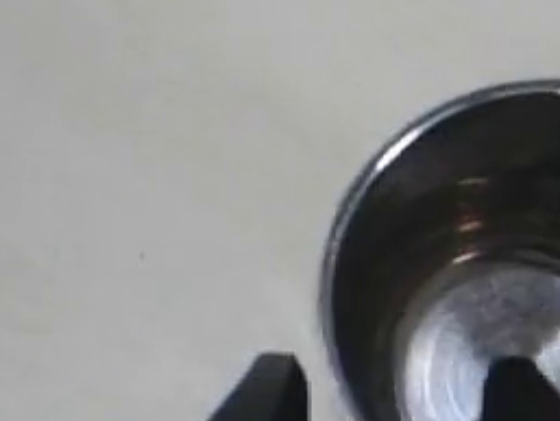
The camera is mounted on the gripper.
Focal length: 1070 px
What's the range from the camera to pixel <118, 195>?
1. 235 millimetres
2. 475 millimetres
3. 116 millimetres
1.

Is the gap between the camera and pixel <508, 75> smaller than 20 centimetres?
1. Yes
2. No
2.

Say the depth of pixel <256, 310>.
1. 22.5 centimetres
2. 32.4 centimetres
1.

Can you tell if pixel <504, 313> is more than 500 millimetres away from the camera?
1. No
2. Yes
1.

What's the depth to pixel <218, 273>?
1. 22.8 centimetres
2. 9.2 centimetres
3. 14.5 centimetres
1.

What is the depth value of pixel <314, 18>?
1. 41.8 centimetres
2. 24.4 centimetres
2.

